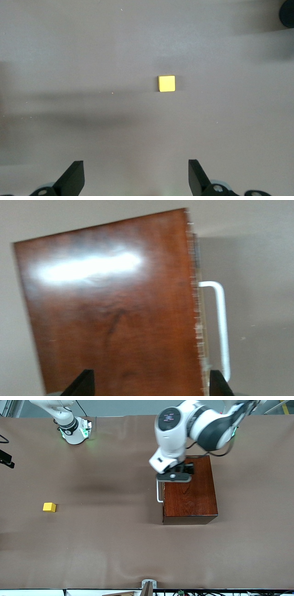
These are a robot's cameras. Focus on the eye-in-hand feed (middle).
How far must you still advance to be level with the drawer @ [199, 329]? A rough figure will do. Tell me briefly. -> Depth-wise, along the approach, the drawer @ [199, 329] lies in front of the fingers by 0.09m.
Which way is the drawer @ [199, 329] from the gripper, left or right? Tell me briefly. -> For alignment with the drawer @ [199, 329], the direction of travel is right.
